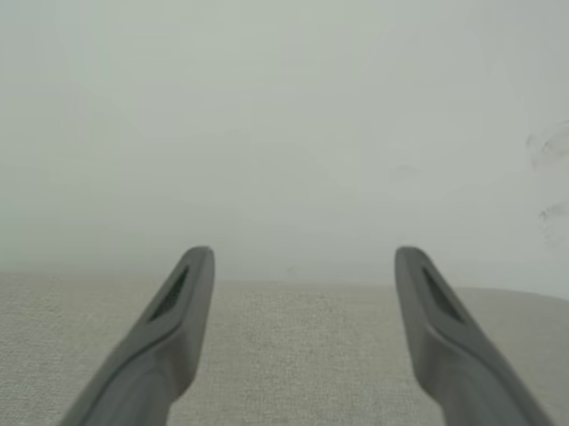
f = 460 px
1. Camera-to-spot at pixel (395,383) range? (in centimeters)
Around 32 centimeters.
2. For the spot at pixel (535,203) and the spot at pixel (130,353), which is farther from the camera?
The spot at pixel (535,203).
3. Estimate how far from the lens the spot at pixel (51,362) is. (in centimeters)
Around 33 centimeters.
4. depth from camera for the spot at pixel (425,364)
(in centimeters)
Around 8 centimeters.
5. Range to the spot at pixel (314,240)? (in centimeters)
Around 63 centimeters.
